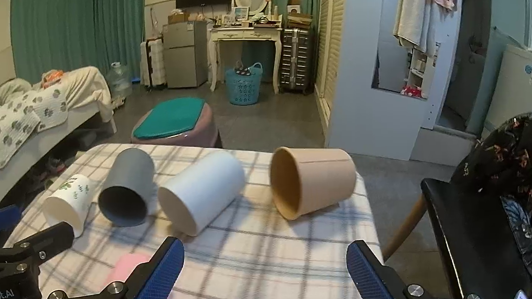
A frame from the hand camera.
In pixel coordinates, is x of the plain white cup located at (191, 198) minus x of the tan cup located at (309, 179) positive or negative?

negative

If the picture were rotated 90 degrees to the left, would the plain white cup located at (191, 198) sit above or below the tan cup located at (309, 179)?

below

